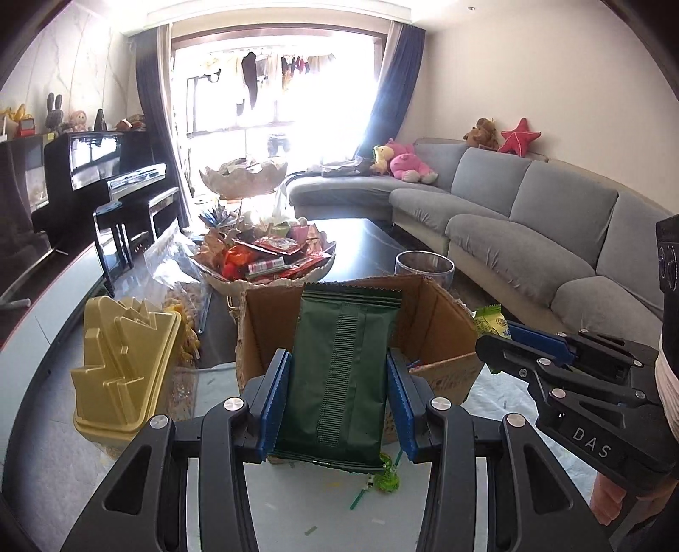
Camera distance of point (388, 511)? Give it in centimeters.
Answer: Approximately 19.9 centimeters.
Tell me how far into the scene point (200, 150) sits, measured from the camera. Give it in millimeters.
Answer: Approximately 3187 millimeters.
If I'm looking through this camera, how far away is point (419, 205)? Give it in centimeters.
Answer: Approximately 150.4 centimeters.
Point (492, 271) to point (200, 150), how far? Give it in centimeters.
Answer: Approximately 407.8 centimeters.
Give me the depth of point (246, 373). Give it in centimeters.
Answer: Approximately 19.9 centimeters.
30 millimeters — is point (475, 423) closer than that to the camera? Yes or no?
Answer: No.
